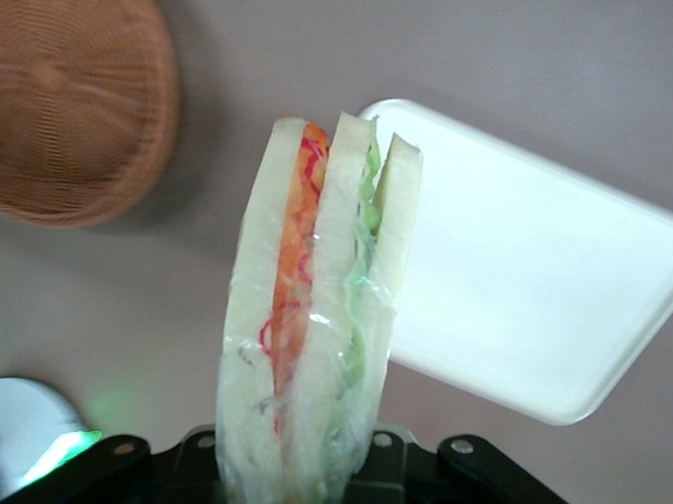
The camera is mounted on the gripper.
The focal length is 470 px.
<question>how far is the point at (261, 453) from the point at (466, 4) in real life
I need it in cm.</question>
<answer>43.3 centimetres.</answer>
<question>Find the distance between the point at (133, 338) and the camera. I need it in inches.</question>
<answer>23.0 inches.</answer>
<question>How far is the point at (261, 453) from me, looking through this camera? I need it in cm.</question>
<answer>9.4 centimetres.</answer>
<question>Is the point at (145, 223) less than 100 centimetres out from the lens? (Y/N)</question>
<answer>Y.</answer>
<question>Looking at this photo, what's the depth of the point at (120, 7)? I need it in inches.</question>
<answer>17.2 inches.</answer>
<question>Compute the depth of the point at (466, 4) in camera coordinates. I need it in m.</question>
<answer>0.412 metres.</answer>
